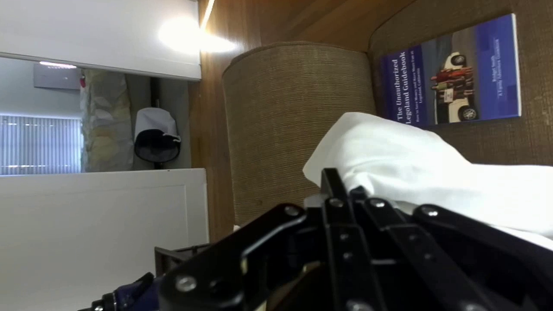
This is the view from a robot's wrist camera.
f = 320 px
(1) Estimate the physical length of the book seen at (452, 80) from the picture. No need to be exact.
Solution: about 24 centimetres
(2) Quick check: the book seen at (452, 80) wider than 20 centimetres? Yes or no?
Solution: no
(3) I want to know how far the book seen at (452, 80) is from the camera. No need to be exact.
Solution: about 56 centimetres
